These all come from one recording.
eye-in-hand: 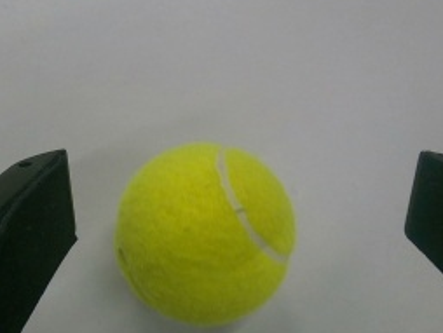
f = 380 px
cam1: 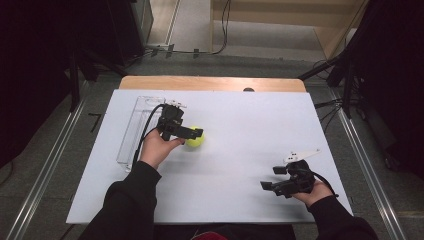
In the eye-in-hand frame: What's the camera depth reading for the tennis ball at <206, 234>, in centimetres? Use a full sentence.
The distance from the camera to the tennis ball at <206, 234> is 11.4 cm.
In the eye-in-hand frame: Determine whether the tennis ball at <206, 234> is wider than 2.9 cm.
yep
